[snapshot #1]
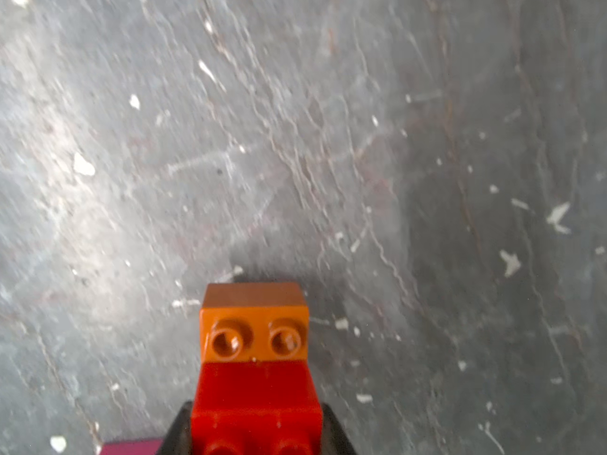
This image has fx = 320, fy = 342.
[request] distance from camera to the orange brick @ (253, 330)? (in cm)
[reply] 8.9 cm
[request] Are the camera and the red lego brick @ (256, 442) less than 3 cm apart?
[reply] nope
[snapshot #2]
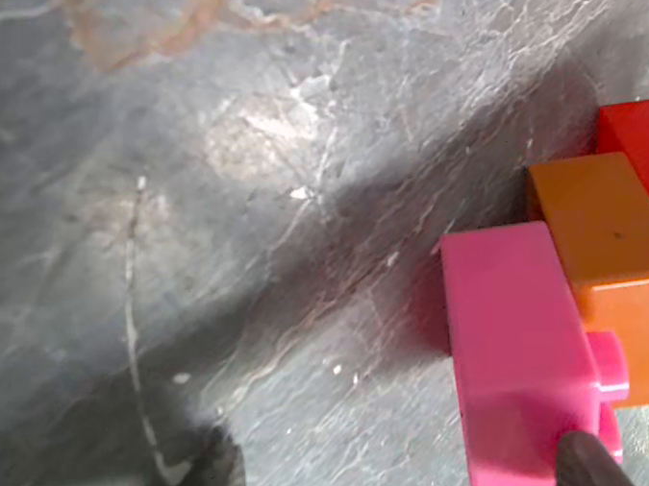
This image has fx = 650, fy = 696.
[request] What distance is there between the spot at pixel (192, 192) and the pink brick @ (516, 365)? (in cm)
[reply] 4.9 cm
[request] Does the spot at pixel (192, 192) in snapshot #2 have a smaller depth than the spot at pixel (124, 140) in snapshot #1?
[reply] yep
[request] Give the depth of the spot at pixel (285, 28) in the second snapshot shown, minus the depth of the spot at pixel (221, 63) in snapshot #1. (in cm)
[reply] -2.8 cm
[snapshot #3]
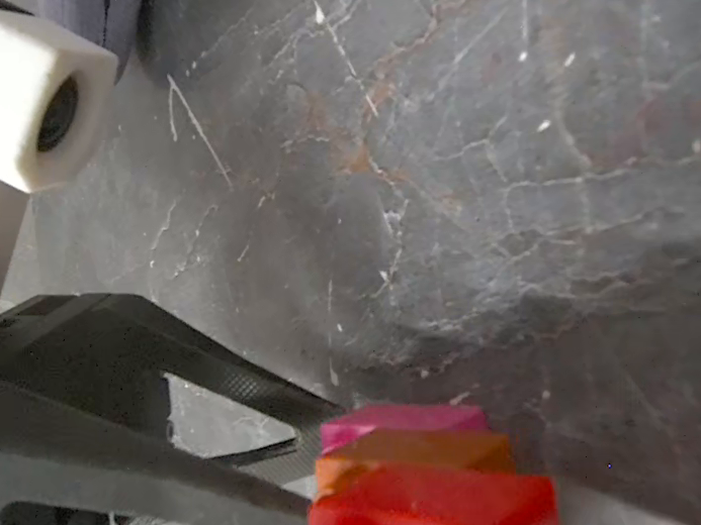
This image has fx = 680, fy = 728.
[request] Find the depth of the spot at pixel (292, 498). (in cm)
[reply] 14.3 cm
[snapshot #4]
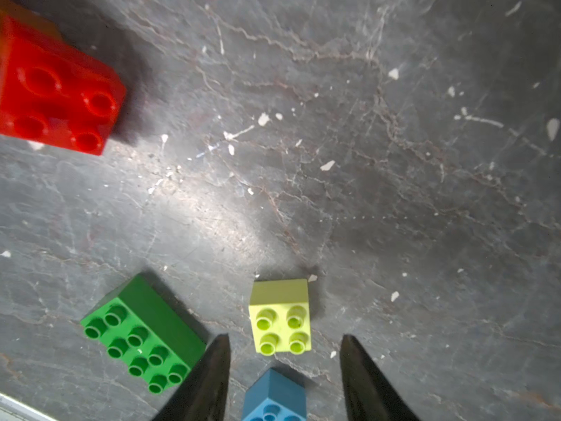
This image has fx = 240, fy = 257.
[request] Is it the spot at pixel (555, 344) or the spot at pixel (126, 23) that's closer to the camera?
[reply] the spot at pixel (126, 23)
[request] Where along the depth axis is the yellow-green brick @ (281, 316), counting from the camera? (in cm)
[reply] 12.4 cm
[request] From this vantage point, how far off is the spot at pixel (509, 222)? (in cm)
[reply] 11.9 cm
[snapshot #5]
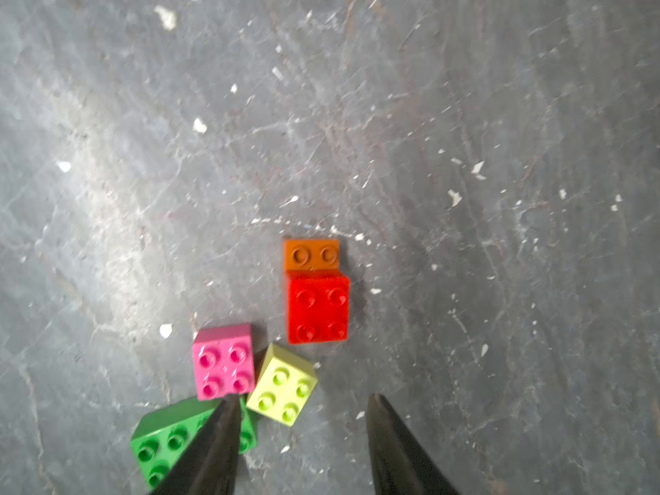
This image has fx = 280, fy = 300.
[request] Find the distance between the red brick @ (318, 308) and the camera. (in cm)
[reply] 14.2 cm
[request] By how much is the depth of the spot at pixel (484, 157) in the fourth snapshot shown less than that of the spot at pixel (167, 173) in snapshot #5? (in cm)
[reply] 4.0 cm
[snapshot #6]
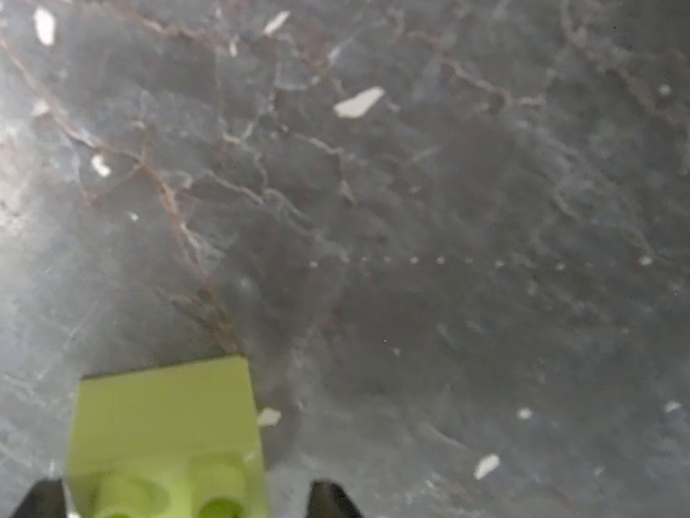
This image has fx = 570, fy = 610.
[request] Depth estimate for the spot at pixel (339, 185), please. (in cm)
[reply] 9.5 cm
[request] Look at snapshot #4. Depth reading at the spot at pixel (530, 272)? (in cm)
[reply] 12.8 cm
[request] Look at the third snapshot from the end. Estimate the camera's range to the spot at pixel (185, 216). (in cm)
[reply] 12.9 cm
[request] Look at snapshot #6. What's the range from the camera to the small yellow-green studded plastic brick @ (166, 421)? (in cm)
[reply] 9.6 cm
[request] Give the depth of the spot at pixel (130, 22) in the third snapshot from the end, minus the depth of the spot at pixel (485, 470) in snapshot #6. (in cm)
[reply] -4.2 cm
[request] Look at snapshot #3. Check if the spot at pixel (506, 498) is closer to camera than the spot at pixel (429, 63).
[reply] yep
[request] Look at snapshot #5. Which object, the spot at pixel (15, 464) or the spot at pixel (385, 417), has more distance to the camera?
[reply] the spot at pixel (15, 464)
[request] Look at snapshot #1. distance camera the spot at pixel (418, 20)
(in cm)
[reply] 11.3 cm
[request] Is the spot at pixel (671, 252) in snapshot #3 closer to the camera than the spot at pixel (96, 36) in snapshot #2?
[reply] nope
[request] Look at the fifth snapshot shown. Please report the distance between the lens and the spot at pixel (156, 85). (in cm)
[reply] 14.2 cm
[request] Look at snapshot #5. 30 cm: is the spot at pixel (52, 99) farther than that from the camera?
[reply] nope
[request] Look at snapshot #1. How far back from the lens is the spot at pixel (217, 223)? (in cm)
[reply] 11.5 cm
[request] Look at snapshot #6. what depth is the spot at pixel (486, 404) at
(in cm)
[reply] 13.0 cm
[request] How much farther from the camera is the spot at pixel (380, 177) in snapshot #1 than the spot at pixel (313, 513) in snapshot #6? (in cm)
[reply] 2.8 cm
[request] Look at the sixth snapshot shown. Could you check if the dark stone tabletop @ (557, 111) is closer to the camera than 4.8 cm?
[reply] nope
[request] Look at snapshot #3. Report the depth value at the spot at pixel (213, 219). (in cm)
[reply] 26.0 cm
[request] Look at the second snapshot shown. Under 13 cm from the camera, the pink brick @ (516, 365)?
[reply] yep
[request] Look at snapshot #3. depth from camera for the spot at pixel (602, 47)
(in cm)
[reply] 11.3 cm
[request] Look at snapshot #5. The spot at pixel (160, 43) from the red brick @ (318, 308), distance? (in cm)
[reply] 15.4 cm
